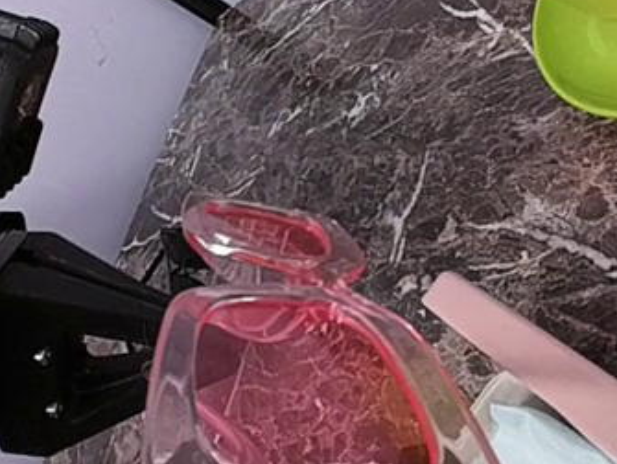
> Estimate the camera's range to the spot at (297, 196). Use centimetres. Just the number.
46.1
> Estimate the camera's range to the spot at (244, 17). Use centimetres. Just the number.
74.3
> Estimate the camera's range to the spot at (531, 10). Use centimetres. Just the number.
33.5
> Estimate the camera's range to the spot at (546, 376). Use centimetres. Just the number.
15.4
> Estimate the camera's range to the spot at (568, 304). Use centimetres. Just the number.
24.8
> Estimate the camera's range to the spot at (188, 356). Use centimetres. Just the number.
10.0
